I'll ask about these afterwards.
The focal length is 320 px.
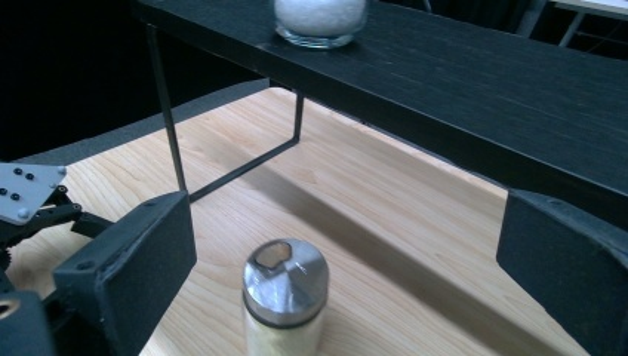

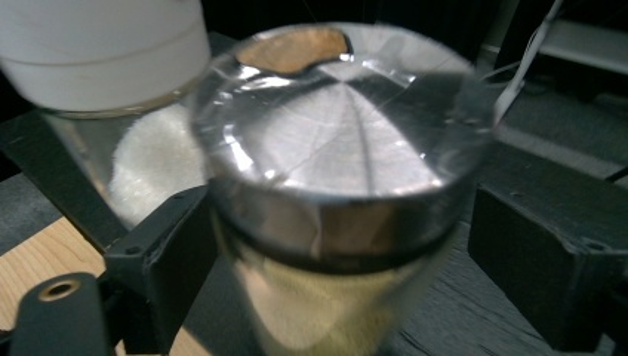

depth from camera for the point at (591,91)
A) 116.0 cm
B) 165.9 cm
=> B
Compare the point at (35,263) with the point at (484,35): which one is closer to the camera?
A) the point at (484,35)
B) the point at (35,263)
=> B
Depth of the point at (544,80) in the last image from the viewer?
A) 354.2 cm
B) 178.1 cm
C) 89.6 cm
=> B
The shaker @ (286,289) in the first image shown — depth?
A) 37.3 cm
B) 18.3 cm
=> B
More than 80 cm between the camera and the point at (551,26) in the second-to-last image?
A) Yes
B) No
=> A
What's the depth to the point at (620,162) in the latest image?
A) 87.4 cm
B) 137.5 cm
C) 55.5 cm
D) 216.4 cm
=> B
